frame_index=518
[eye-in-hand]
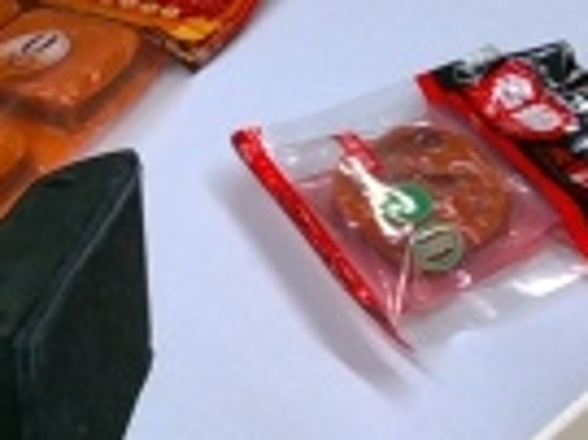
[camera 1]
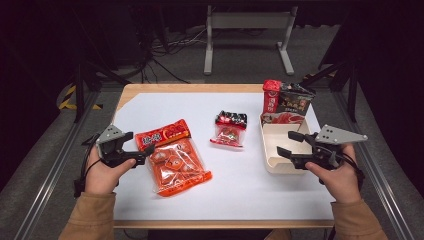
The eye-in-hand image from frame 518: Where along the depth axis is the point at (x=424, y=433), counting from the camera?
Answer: 11.2 inches
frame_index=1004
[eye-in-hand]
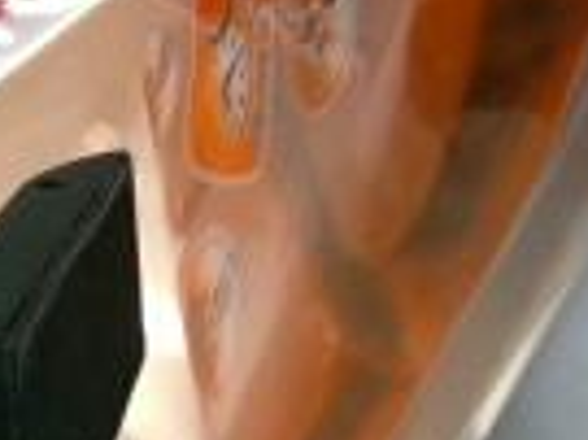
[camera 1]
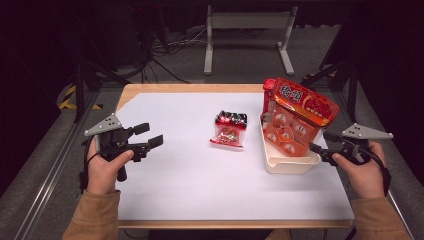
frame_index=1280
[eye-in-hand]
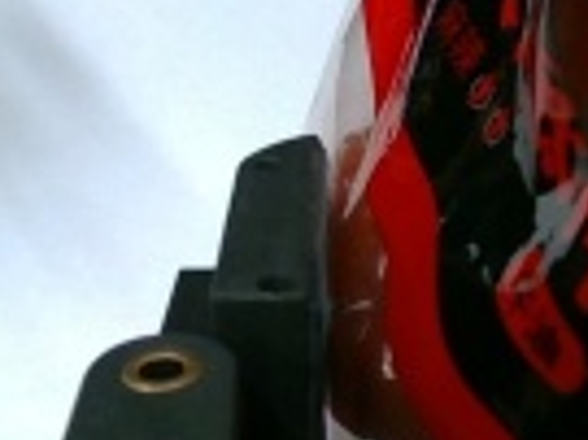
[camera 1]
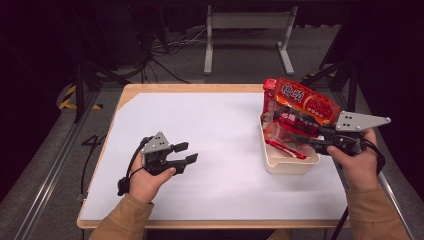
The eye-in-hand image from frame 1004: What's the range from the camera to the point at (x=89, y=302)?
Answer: 3.3 inches
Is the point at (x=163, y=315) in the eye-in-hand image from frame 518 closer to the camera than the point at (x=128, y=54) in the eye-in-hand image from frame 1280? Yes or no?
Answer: yes
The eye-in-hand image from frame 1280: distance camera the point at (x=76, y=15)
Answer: 19.7 inches
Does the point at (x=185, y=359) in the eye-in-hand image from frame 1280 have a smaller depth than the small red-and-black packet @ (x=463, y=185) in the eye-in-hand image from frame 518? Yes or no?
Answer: yes
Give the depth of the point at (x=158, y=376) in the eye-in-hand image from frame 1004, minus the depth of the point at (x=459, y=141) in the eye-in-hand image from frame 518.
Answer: -4.3 inches
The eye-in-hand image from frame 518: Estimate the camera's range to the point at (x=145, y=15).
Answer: 17.5 inches
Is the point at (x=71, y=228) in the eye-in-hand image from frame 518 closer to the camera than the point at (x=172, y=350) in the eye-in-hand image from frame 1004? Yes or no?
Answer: yes
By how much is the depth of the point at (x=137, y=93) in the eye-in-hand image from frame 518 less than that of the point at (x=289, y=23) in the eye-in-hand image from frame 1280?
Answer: 3.9 inches
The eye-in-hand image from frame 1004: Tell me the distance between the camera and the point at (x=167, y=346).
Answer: 9.6 inches
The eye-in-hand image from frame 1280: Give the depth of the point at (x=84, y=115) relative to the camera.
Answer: 17.3 inches
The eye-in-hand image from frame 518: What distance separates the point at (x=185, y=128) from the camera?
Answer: 15.5 inches
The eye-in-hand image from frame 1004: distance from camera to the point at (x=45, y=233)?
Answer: 3.3 inches
